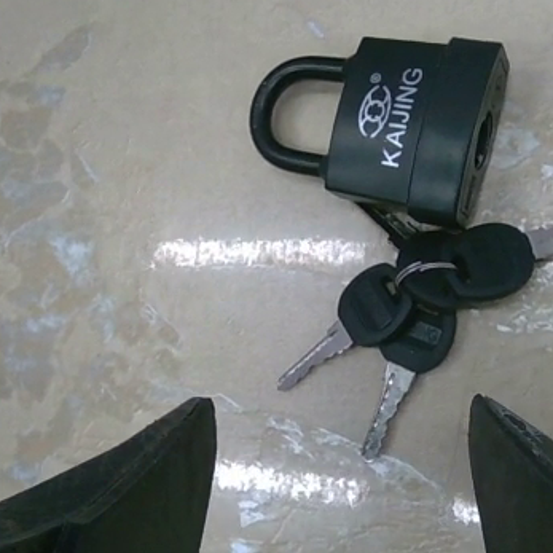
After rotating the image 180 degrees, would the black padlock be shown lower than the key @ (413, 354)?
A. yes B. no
A. yes
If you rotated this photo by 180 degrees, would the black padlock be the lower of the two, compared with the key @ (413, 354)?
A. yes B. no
A. yes
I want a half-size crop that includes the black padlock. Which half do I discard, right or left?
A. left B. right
A. left
